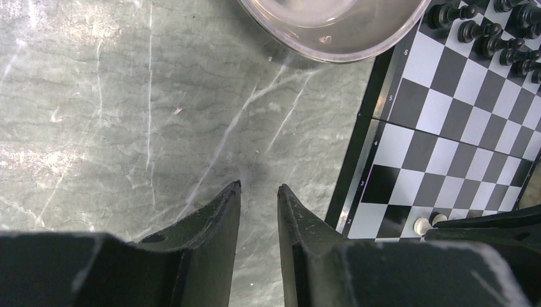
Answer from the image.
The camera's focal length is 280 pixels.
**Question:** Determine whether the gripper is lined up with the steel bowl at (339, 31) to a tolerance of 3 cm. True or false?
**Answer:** false

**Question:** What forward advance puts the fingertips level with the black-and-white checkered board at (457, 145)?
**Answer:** 8.1 cm

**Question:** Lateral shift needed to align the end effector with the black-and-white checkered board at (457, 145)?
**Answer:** right 17.2 cm

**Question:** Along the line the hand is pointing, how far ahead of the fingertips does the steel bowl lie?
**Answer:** 7.8 cm

